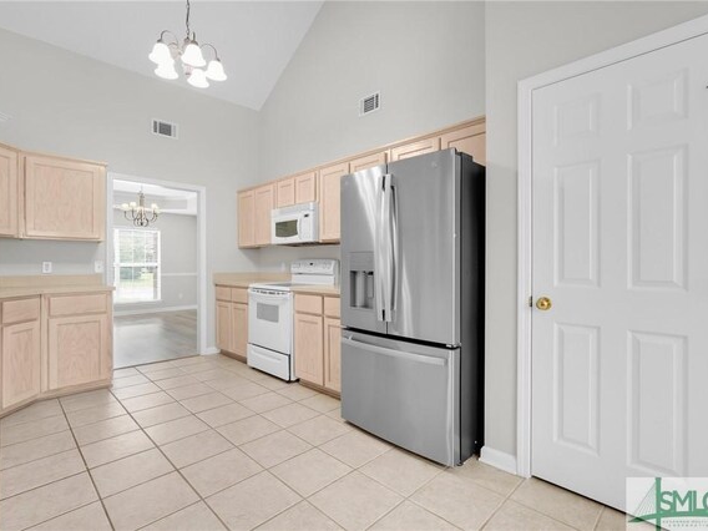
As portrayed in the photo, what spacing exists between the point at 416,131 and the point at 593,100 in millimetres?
1836

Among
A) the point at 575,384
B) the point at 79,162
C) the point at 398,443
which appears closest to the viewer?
the point at 575,384

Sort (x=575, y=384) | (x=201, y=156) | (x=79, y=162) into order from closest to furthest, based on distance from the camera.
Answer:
(x=575, y=384) < (x=79, y=162) < (x=201, y=156)

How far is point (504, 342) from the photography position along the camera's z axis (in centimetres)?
219

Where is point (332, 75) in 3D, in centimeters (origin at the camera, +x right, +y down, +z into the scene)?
(-27, -233, 440)

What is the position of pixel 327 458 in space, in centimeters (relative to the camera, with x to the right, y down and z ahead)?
(-17, 124, 232)

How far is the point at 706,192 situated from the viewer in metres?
1.55

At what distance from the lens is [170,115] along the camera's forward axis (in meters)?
4.75

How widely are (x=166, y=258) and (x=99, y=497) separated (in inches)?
335

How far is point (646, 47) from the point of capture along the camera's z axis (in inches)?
66.3

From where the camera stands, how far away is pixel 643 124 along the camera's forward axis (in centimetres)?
171

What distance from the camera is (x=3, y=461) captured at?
2275mm

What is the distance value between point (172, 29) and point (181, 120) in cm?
105

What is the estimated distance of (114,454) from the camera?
2.36m

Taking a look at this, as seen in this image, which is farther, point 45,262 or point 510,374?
point 45,262

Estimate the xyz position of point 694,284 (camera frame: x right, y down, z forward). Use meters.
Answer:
(1.50, 0.09, 1.58)

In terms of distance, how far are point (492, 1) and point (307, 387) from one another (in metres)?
3.49

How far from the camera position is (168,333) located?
21.3 feet

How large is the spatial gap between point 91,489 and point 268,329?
2151 millimetres

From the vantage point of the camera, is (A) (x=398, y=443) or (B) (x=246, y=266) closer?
(A) (x=398, y=443)

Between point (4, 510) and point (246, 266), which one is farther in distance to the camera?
point (246, 266)

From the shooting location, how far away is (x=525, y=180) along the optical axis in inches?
81.8

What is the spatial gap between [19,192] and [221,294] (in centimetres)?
235
